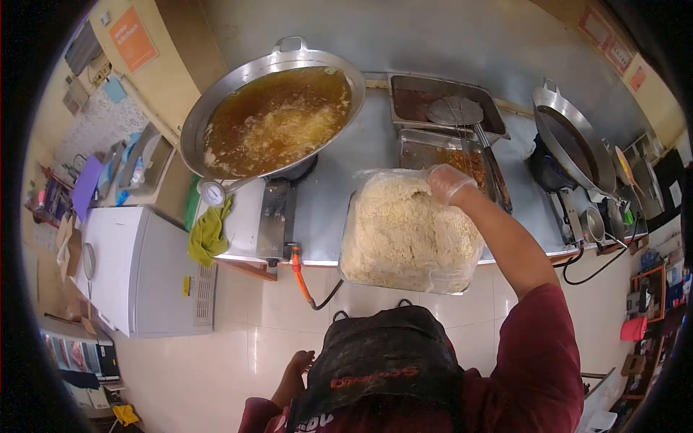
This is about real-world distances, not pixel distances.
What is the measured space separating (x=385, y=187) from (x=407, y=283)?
242 millimetres

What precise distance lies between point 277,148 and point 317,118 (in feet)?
0.43

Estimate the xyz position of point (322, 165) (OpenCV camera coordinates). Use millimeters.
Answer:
(-140, -178, 752)

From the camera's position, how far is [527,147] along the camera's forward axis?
0.87 meters

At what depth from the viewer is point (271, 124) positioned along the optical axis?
1.709 feet

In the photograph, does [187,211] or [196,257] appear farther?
[187,211]

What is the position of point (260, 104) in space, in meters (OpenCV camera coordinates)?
(-0.308, -0.338, 0.555)

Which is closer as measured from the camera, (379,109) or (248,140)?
(248,140)

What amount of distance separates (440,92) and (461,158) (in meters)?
0.32

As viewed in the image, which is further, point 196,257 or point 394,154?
point 394,154

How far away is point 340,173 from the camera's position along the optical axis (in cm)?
75.6

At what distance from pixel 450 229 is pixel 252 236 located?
579 millimetres

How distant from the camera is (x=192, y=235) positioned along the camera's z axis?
0.63 metres

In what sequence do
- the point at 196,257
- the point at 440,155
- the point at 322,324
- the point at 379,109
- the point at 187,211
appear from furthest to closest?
1. the point at 322,324
2. the point at 187,211
3. the point at 379,109
4. the point at 440,155
5. the point at 196,257

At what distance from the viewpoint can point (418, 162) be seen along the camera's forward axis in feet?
2.62

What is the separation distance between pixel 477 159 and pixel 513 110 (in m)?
0.46

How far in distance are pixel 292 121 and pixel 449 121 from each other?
624 millimetres

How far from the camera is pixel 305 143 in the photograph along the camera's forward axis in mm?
502

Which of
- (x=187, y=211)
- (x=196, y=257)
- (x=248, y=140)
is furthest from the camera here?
(x=187, y=211)

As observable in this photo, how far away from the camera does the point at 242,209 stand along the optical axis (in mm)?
693

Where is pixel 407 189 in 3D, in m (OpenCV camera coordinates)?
(0.108, -0.067, 0.529)

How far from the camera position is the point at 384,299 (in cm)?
152.9

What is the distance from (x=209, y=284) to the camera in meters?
1.07
